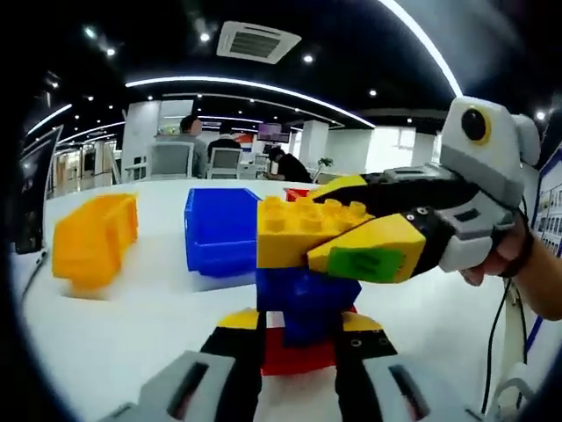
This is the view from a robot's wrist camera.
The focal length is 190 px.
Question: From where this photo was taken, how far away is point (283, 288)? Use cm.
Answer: 9.5 cm

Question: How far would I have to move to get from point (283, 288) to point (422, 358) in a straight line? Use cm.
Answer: 17.3 cm

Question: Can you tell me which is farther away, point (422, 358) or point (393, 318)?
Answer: point (393, 318)

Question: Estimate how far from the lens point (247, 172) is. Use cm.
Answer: 291.9 cm

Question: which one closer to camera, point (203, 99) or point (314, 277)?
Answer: point (314, 277)

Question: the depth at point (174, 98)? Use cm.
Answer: 317.7 cm

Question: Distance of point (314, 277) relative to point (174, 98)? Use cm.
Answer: 557.8 cm

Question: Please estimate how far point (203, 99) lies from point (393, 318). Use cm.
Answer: 583.1 cm

